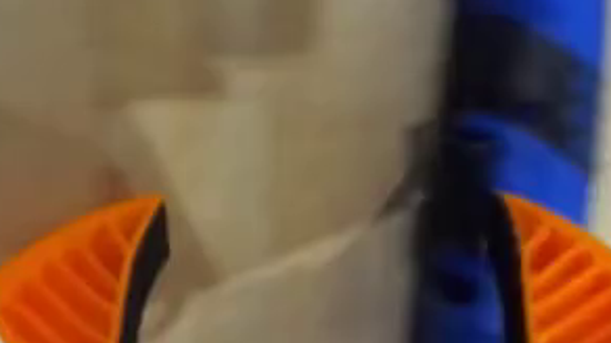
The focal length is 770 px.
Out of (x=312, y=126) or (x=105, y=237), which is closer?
(x=105, y=237)

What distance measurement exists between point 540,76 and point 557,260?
5.3 centimetres

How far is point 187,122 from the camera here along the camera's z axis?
0.651ft

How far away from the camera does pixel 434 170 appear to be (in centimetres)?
23.4

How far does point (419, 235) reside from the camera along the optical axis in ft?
0.806

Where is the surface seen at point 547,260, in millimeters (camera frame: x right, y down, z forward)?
(56, 21, 176)

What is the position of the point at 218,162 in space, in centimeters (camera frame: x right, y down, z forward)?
(-2.3, -0.2, 20.6)

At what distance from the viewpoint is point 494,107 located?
0.674 ft

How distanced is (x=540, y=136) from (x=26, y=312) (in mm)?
136

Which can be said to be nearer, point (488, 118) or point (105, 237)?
point (105, 237)

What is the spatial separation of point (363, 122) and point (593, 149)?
0.065 metres

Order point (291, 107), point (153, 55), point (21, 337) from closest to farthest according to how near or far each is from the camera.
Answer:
point (21, 337) < point (153, 55) < point (291, 107)

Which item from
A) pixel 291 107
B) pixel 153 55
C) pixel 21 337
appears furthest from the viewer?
pixel 291 107

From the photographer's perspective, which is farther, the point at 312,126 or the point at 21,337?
the point at 312,126

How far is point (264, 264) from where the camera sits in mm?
222

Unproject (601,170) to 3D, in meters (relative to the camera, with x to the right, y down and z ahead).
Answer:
(0.107, 0.000, 0.275)

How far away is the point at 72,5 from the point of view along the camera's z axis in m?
0.177

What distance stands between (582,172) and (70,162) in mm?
138

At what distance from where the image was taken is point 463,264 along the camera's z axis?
21.8cm

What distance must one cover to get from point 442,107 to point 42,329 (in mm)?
129

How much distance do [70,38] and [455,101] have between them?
0.343 feet

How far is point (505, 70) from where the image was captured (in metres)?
0.203

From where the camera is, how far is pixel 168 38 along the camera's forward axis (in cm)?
19.0
